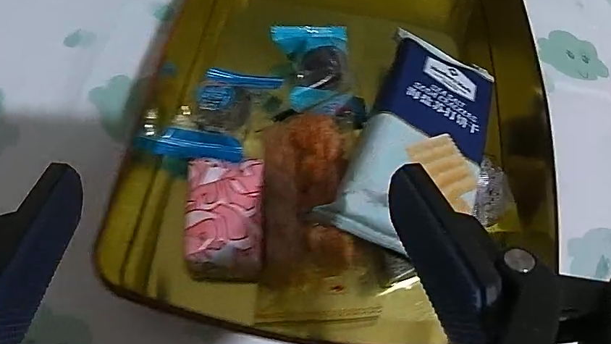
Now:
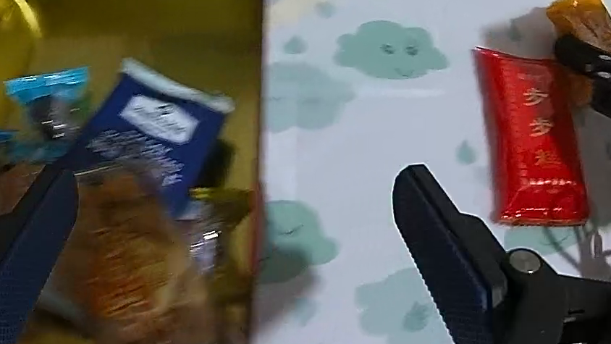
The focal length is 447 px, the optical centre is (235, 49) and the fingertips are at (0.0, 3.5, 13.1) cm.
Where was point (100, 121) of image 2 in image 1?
[405, 74]
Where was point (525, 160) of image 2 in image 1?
out of view
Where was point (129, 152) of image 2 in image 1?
[438, 102]
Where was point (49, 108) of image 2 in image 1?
[331, 58]
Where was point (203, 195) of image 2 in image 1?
[491, 145]
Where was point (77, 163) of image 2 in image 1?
[400, 108]
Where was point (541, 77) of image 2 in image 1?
out of view
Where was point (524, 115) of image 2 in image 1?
out of view
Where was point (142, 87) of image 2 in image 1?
[427, 51]
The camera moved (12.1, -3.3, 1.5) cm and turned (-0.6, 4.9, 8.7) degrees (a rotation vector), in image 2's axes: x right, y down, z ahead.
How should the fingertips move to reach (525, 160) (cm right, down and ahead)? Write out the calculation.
Same point in image 1: out of view, so can't triangulate
Depth by eye ≈ 18.9 cm
Right of the camera ≈ 14.9 cm
Down from the camera ≈ 5.7 cm
Offset = (right, down, depth) - fingertips = (14.9, 5.7, 18.9) - (0.0, 3.5, 13.1) = (14.9, 2.2, 5.8) cm
Would closing now pinch that exact spot? no
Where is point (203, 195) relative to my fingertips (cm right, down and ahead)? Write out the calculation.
Same point in image 1: (491, 145)
Lens distortion: too large to triangulate
Depth by eye ≈ 17.3 cm
Right of the camera ≈ -1.3 cm
Down from the camera ≈ 5.9 cm
Offset = (right, down, depth) - fingertips = (-1.3, 5.9, 17.3) - (0.0, 3.5, 13.1) = (-1.3, 2.4, 4.2) cm
Would closing now pinch that exact spot? no
